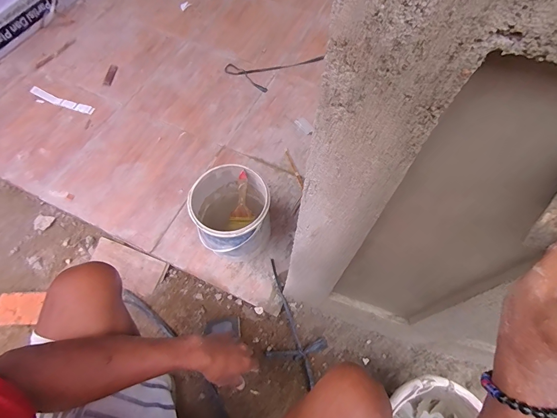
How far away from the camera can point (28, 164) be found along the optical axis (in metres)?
0.927

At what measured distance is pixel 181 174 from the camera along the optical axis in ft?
3.059

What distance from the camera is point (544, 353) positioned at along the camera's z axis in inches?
9.28

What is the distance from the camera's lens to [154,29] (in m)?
1.203

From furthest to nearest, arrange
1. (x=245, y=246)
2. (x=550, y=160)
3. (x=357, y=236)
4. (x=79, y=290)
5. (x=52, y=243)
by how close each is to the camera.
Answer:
1. (x=52, y=243)
2. (x=245, y=246)
3. (x=79, y=290)
4. (x=357, y=236)
5. (x=550, y=160)

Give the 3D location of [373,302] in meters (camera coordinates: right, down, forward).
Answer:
(0.195, 0.192, 0.649)

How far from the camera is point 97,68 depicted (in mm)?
1102

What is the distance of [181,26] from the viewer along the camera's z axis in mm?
1229

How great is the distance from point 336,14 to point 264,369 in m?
0.710

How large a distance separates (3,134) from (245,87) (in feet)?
2.524

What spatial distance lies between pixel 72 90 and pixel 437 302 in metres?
1.227

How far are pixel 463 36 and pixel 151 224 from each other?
837 millimetres

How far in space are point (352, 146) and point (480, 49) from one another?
0.379ft

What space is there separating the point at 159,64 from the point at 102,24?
29.8 centimetres

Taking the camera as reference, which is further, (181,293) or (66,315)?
(181,293)

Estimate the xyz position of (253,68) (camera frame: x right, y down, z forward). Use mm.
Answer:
(-92, -515, 1152)

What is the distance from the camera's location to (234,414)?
0.669m

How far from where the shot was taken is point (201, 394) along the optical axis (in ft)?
2.237

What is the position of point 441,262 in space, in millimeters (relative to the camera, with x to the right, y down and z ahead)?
(227, 75, 438)

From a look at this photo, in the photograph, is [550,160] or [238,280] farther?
[238,280]

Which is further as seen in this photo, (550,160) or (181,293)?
(181,293)

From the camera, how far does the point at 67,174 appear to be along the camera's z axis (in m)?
0.922

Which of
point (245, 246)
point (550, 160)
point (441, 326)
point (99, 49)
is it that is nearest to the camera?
point (550, 160)
